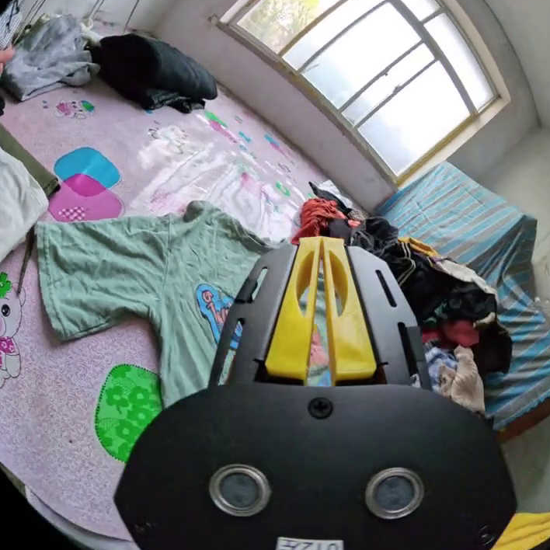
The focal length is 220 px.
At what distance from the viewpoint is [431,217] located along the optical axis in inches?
65.97

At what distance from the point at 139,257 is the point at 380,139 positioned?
278.7 centimetres

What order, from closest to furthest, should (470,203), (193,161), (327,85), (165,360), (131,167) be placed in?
(165,360) < (131,167) < (193,161) < (470,203) < (327,85)

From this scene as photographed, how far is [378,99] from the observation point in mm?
1748

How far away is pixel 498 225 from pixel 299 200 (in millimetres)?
1572

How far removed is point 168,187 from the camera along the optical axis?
0.567 meters

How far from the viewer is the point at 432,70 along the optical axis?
1.314 metres

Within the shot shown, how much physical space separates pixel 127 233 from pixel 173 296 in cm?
16.2

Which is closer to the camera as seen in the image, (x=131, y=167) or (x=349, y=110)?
(x=131, y=167)

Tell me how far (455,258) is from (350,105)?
1991 millimetres

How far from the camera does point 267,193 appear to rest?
97.9cm

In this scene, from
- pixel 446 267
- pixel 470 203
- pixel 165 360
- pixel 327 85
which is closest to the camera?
pixel 165 360

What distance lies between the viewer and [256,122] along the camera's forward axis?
1679 millimetres

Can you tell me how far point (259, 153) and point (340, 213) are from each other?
2.276 feet

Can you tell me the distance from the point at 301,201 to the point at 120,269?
41.20 inches

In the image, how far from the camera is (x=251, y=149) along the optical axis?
1.168m

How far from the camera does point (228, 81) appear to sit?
1.686 m

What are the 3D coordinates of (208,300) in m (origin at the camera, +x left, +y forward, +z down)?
(0.142, 0.462, 0.055)

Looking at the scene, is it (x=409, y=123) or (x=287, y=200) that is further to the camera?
(x=409, y=123)

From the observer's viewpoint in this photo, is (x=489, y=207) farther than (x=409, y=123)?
No

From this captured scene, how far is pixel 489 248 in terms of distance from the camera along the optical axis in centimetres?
109.1

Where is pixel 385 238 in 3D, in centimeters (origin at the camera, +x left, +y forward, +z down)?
(-62.8, 112.6, -19.5)

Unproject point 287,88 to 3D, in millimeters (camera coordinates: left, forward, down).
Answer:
(-54, 1688, -1861)
